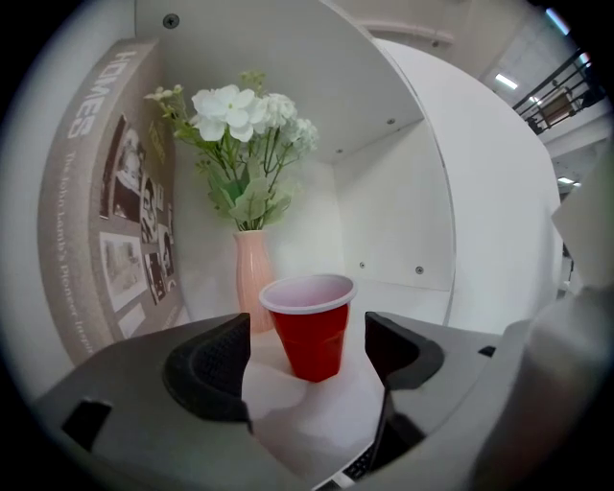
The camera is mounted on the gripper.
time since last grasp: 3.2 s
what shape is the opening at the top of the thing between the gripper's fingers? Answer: it's round, though it looks like an oval from this angle.
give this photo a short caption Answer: gripper reaching for a cup on a shelf
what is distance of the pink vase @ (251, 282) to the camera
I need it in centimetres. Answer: 17.0
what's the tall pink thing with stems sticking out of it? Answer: a flower vase
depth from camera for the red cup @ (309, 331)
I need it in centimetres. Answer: 8.0
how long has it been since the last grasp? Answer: it's been 3.2 s since the last grasp.
